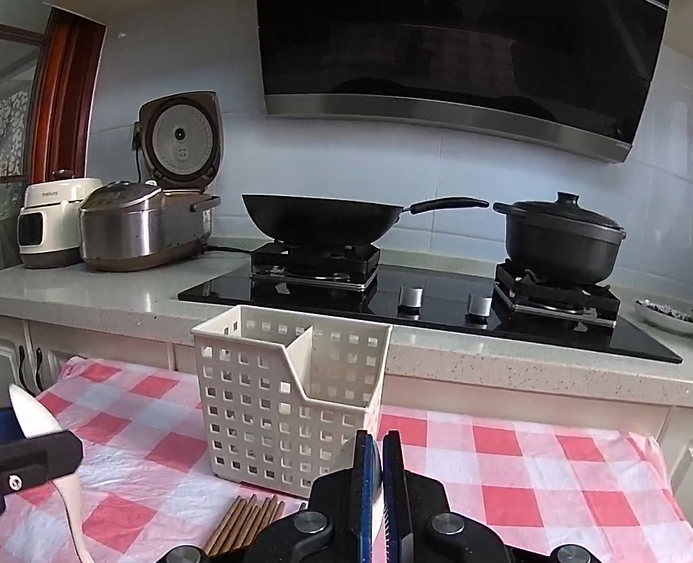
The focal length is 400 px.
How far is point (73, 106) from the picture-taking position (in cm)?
108.1

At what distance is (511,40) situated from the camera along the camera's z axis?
71.3cm

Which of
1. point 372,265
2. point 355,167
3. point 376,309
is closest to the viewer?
point 376,309

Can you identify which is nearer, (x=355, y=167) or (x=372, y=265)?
(x=372, y=265)

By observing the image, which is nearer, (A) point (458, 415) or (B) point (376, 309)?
(A) point (458, 415)

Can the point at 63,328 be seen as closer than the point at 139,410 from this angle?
No

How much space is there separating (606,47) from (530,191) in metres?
0.443

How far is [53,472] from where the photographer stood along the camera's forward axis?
0.366ft

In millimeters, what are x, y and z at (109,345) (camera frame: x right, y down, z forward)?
(-383, 87, 563)

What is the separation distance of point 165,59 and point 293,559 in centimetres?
138.1

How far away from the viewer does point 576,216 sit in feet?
1.971

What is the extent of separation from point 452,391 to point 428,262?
575 mm

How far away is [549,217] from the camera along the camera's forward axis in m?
0.611

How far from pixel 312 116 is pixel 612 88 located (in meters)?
0.724

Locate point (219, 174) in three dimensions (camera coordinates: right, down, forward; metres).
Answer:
(-0.366, -0.317, 1.099)

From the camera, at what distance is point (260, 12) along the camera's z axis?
0.769 meters

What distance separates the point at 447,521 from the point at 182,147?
44.00 inches

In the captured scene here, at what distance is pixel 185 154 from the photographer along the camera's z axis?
100.1 cm

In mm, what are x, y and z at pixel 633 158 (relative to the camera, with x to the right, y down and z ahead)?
(781, -383, 880)

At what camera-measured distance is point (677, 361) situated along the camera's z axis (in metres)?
0.459

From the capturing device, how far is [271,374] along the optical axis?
293 millimetres

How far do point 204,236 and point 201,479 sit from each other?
28.31 inches

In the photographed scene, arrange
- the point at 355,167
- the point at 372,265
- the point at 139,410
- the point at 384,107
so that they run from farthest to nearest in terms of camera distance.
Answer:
the point at 355,167
the point at 384,107
the point at 372,265
the point at 139,410
